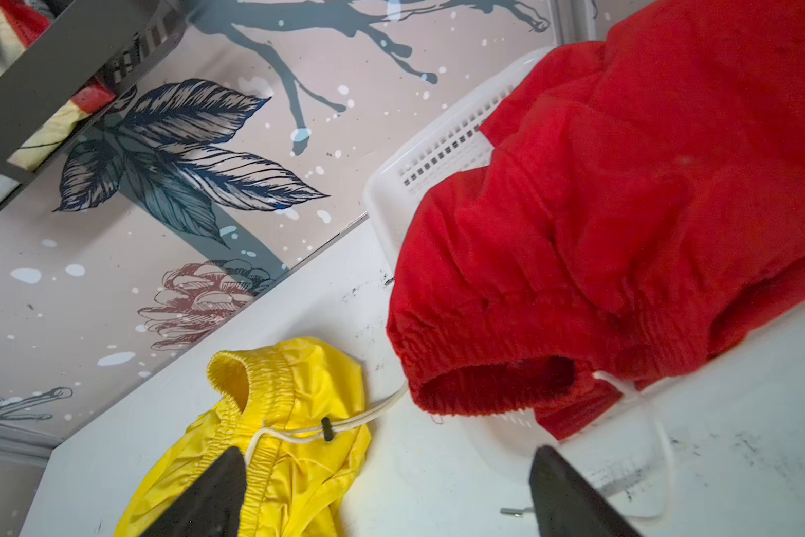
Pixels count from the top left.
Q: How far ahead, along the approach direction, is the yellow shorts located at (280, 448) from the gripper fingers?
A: Approximately 0.166 meters
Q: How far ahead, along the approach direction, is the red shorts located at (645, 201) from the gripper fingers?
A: Approximately 0.104 meters
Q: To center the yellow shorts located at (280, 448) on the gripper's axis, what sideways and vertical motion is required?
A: 0.103 meters left, then 0.214 meters down
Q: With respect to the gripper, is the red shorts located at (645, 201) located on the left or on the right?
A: Right
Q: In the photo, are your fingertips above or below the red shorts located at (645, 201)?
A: Below
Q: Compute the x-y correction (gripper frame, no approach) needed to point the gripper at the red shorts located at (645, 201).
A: 0.130 meters right, then 0.036 meters up
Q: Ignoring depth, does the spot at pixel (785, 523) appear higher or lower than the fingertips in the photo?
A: Lower
